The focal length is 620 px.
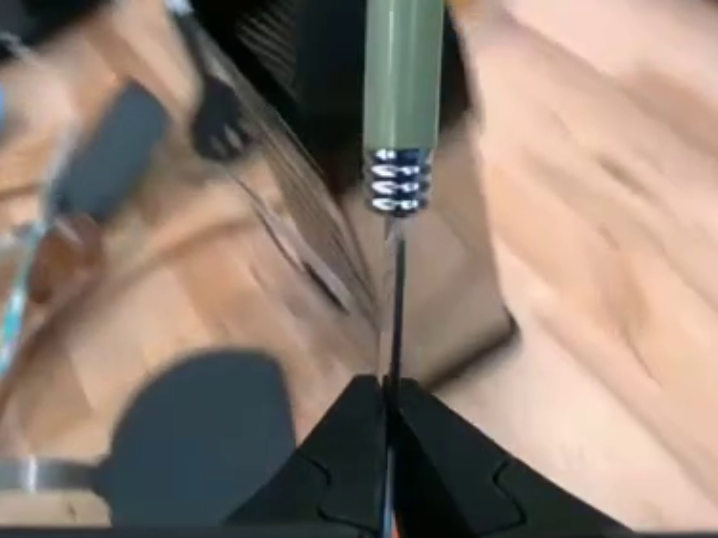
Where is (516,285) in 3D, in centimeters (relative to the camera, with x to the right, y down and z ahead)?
(8.9, 1.0, 35.8)

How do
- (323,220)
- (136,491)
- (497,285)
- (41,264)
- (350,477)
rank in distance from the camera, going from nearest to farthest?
(350,477)
(323,220)
(497,285)
(136,491)
(41,264)

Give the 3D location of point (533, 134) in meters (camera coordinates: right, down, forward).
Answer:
(0.111, -0.086, 0.409)

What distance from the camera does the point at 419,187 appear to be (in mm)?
91

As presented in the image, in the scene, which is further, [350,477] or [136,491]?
[136,491]

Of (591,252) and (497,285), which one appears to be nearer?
(497,285)

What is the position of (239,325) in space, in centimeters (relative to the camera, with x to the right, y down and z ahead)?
(-7.5, 3.5, 38.4)

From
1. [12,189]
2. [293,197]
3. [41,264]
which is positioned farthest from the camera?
[12,189]

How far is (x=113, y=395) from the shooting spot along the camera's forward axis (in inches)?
14.88

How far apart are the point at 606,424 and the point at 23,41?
60.4 centimetres

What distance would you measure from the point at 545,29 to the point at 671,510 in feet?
1.071

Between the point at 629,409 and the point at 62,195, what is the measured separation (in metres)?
0.412

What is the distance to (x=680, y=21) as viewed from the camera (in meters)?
0.428

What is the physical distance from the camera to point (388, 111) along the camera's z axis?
88 mm

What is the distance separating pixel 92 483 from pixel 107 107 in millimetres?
277

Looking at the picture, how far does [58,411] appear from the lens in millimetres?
381

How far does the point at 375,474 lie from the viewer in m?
0.069

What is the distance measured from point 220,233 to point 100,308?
9.7cm

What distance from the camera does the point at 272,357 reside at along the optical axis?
36.7cm

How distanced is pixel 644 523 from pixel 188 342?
269mm

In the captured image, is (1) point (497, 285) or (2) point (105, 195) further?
(2) point (105, 195)

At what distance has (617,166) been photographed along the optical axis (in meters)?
0.382

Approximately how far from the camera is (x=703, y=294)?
33.1cm
